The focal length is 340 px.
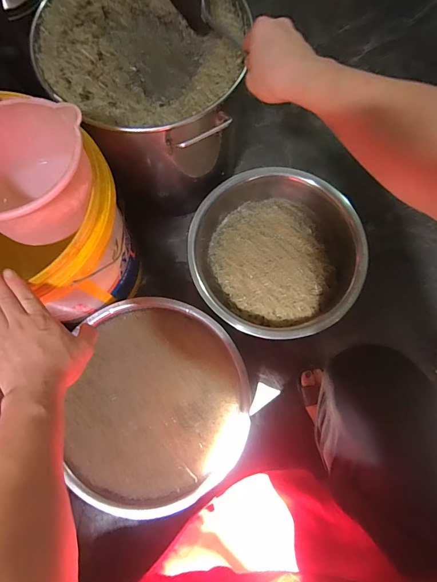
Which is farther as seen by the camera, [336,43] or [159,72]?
[336,43]

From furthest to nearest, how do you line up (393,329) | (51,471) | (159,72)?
(393,329) > (159,72) > (51,471)

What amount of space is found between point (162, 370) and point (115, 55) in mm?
570

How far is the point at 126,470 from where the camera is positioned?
0.608 m

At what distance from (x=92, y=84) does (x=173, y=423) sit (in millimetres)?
601

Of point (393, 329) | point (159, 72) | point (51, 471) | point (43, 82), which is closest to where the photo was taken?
point (51, 471)

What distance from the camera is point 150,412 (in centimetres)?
63.4

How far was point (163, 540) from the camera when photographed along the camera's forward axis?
0.725 m

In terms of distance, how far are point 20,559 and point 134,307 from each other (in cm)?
46.9

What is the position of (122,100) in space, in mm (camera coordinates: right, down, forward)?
(-158, -313, 554)

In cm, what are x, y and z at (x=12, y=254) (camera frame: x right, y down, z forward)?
(-41.1, -7.2, 67.1)

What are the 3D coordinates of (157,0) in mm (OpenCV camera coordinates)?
(-108, -515, 596)

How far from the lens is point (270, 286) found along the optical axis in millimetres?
710

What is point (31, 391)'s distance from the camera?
1.074ft

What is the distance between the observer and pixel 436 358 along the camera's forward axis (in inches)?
29.22

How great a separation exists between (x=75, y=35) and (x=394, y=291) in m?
0.814

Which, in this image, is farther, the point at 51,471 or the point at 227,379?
the point at 227,379

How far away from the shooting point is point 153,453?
61.5cm

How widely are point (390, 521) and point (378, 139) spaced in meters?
0.381

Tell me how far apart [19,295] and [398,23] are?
120.6 cm

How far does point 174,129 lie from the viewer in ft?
1.717

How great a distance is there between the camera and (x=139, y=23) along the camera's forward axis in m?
0.618

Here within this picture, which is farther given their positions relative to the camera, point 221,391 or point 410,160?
point 221,391
